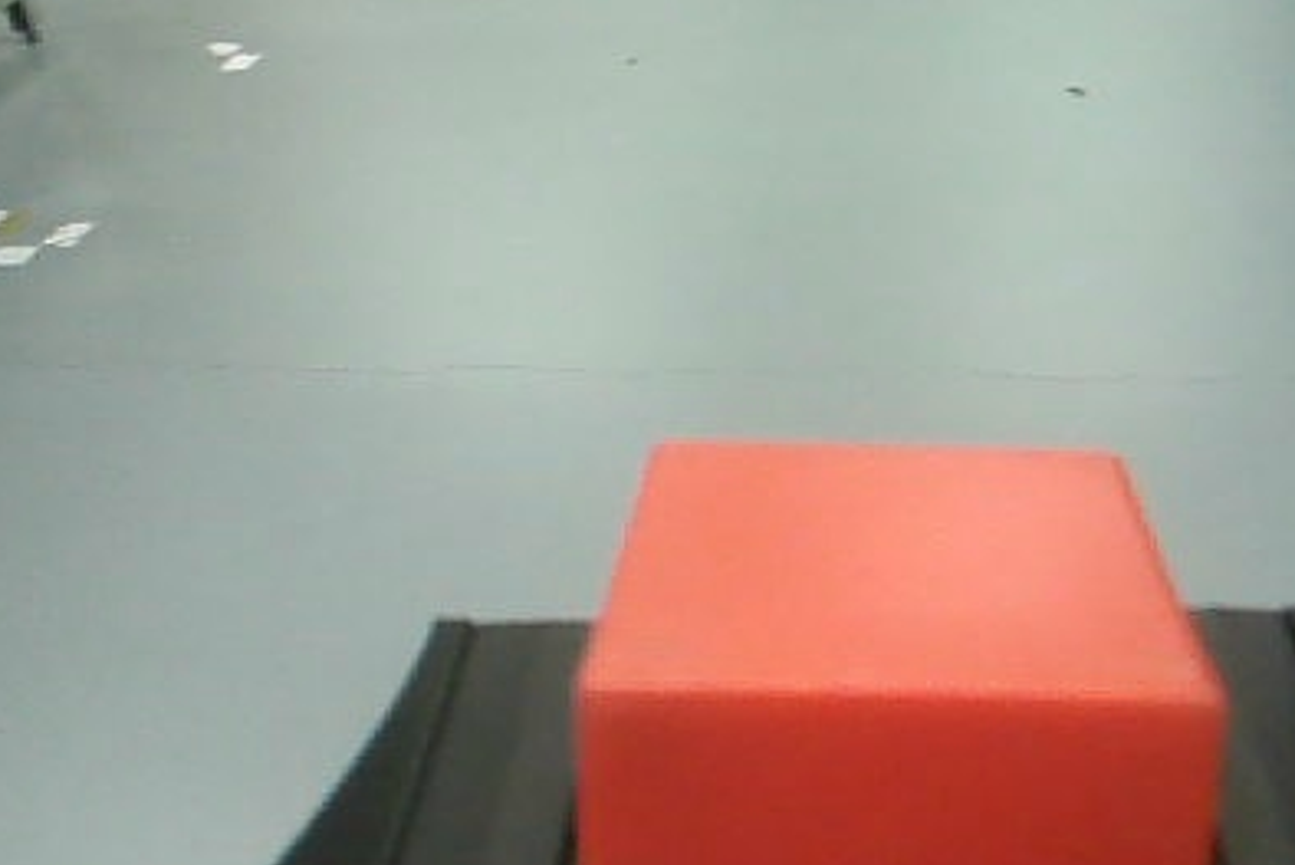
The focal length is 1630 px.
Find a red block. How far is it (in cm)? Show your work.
Position in the image: (898, 708)
Opposite edges: (583, 786), (1217, 786)
Apparent span = 1217 - 583 = 634 px
Physical span ~ 3.1 cm
Distance = focal length * physical span / apparent span = 1630 * 3.1 / 634 = 8.0 cm
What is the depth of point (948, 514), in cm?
9.5
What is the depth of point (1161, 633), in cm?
8.4
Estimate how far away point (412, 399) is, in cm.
183.8
